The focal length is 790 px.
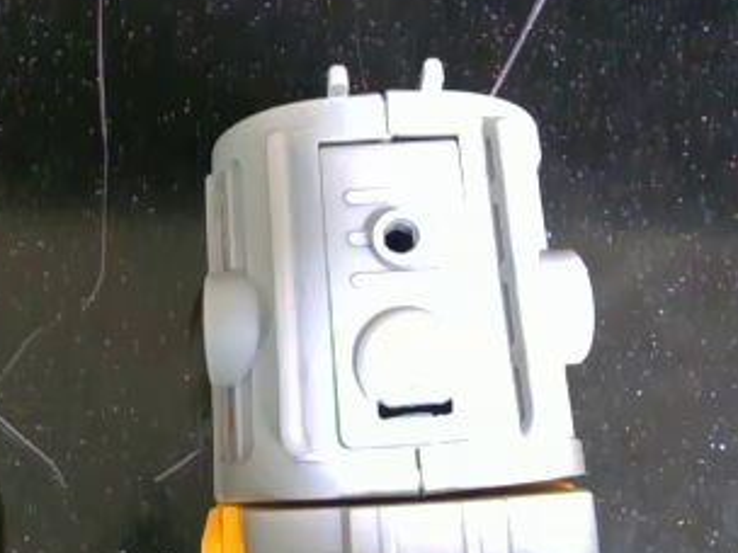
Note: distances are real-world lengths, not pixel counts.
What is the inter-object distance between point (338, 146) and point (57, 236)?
9.0 centimetres

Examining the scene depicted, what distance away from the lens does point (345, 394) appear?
0.091 m

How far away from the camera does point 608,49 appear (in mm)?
187

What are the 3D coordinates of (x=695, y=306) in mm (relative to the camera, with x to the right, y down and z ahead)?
(70, 7, 172)

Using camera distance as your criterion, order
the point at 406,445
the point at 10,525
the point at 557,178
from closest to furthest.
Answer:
the point at 406,445 → the point at 10,525 → the point at 557,178

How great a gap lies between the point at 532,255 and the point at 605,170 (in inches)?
3.54

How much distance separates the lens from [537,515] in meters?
0.089

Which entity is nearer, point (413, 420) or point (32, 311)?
point (413, 420)

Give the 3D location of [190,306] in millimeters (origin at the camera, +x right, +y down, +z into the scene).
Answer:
(-37, 6, 162)

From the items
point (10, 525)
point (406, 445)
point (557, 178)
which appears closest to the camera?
point (406, 445)

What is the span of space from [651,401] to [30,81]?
15.1 cm

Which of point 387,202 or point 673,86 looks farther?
point 673,86

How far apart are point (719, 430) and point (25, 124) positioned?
0.162 meters

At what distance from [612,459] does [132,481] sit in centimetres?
9.6

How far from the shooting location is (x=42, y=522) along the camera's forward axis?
148 mm

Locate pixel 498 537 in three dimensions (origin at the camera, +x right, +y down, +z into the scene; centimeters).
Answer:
(1.4, 2.9, 8.8)

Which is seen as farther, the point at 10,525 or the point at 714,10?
the point at 714,10

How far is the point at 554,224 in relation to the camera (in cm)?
17.4

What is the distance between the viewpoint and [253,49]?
17.9 cm

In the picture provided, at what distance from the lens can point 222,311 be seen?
9.6 cm

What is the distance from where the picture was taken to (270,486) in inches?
3.55

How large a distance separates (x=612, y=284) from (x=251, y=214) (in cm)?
9.9

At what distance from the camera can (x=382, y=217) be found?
9.6 centimetres
